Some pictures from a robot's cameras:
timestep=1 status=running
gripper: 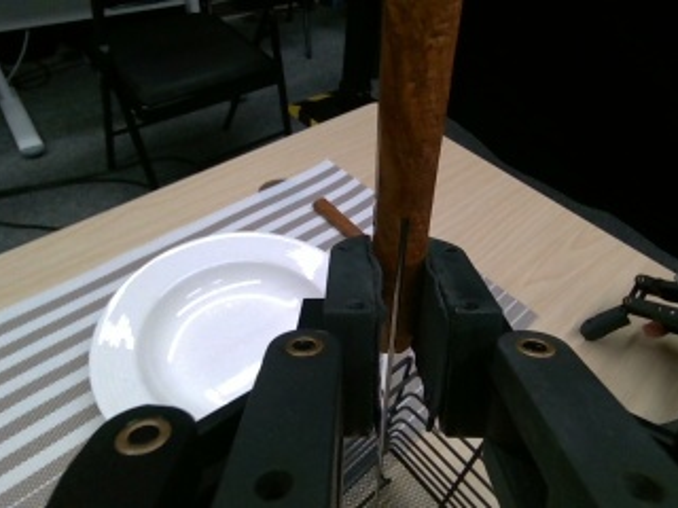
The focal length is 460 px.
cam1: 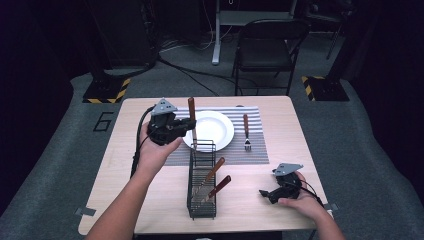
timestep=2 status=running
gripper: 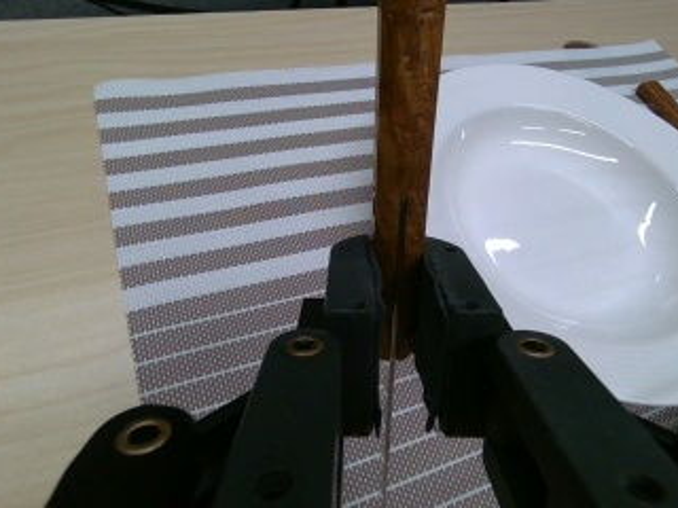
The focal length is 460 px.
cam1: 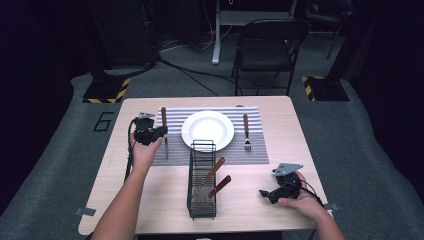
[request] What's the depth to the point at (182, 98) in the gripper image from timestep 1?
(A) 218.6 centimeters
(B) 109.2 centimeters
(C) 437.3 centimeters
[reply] (B)
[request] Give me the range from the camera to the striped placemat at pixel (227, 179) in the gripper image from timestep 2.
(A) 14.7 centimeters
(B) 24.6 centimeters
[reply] (B)
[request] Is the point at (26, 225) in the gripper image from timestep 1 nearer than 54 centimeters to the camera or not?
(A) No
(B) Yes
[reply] (A)
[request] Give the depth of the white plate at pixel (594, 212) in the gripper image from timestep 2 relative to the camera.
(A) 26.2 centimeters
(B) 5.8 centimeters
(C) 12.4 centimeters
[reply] (A)
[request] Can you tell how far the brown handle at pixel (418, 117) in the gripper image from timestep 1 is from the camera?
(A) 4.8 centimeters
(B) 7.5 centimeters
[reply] (B)
